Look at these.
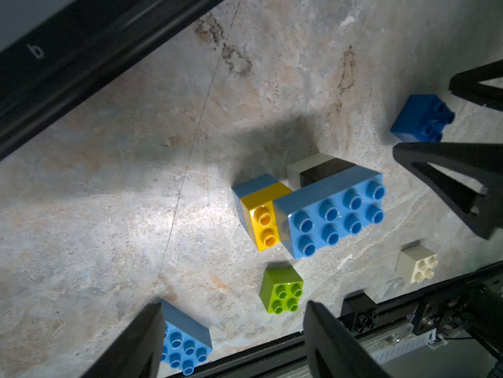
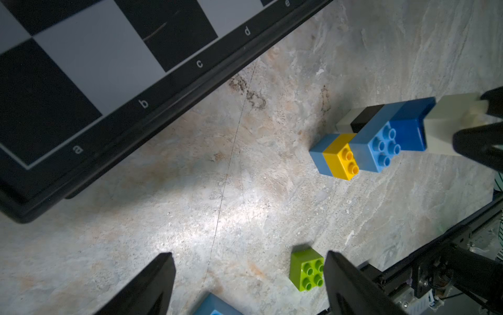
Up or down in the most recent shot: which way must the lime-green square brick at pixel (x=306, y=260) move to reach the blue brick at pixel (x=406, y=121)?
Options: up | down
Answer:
up
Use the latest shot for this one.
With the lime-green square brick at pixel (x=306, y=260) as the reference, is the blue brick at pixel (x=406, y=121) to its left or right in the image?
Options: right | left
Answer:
right
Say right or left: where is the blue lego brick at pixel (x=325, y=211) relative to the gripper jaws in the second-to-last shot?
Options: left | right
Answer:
right
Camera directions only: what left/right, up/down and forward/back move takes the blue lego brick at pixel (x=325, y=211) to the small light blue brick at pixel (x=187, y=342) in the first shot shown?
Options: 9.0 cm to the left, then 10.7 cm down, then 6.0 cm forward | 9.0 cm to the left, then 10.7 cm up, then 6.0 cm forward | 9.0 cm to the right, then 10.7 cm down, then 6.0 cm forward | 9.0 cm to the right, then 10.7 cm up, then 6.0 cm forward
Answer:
9.0 cm to the left, then 10.7 cm down, then 6.0 cm forward
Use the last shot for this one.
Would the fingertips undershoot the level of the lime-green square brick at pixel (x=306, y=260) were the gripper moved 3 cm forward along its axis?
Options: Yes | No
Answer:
Yes
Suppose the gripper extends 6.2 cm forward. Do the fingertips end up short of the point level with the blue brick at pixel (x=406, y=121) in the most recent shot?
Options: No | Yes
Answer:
Yes
